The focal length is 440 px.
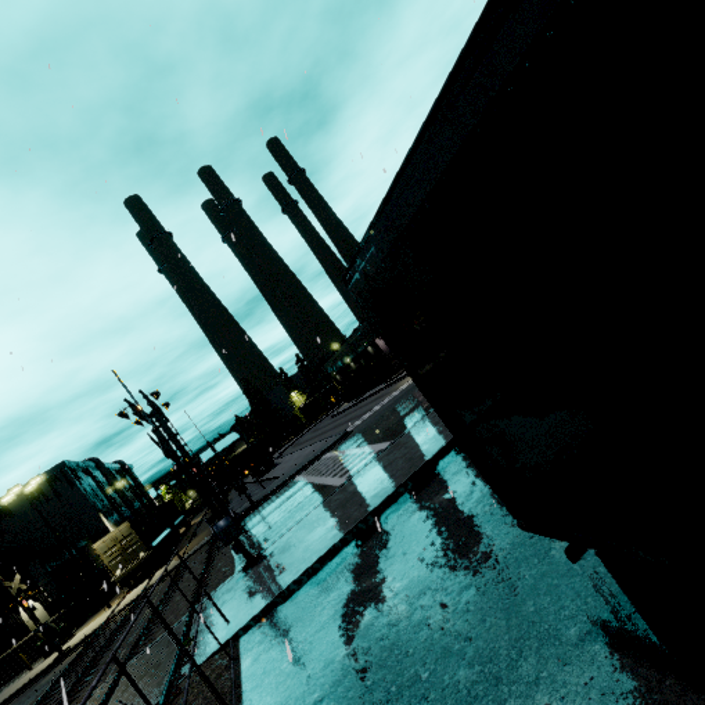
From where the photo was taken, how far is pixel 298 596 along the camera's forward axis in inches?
372

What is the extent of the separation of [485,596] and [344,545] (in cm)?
512

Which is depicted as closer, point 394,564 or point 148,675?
point 394,564

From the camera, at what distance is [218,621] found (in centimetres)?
1058

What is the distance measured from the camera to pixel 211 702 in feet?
22.8

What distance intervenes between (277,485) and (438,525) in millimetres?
23302

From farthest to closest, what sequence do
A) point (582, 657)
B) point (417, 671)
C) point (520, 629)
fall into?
point (417, 671) > point (520, 629) > point (582, 657)

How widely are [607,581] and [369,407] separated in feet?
123

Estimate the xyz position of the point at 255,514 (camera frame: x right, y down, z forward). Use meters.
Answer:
(-5.63, 9.91, 26.28)

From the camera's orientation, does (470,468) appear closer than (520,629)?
No

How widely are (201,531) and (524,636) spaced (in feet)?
125

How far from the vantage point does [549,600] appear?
460 centimetres

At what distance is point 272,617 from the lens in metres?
8.95

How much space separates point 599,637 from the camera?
378 centimetres

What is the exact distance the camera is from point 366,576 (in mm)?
8207

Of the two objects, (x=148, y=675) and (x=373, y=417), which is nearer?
(x=148, y=675)

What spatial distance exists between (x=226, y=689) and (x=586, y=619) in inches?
237

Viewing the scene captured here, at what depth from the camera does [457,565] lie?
6500mm

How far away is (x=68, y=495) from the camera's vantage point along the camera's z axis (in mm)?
56373

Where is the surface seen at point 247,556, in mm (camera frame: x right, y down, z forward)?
(-3187, 6438, 13661)

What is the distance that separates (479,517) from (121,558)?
1295 inches

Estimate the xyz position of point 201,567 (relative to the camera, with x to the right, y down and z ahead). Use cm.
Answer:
(-704, 1041, 2111)

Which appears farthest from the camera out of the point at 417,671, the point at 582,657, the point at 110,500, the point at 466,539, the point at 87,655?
the point at 110,500
